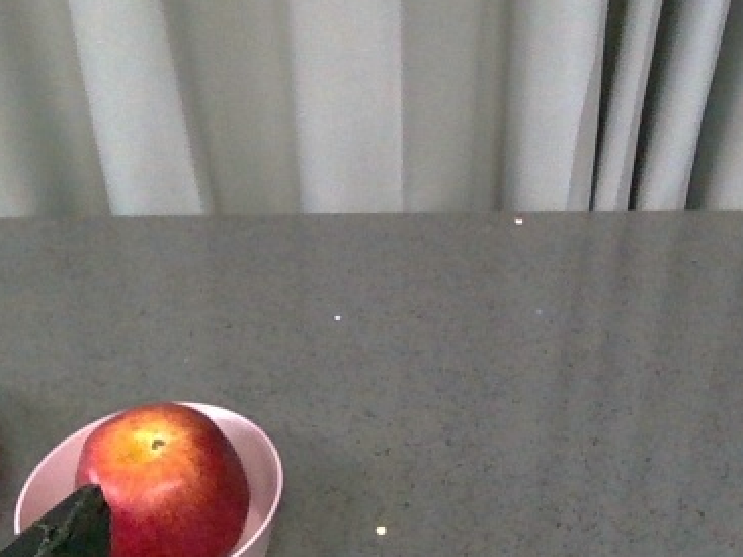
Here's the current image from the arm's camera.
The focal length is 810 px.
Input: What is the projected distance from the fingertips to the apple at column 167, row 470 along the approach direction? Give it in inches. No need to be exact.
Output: The apple at column 167, row 470: 8 in.
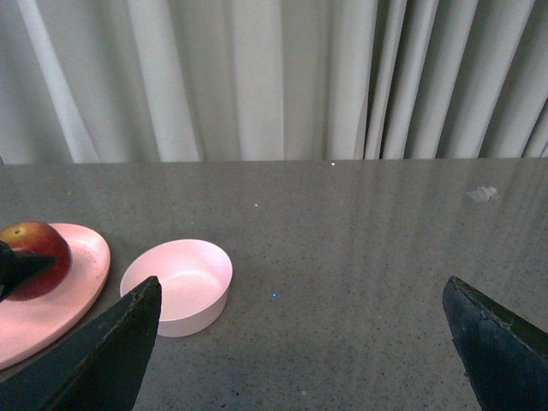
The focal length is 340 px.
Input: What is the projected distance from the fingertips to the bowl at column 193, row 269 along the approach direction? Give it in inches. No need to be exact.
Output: The bowl at column 193, row 269: 10 in.
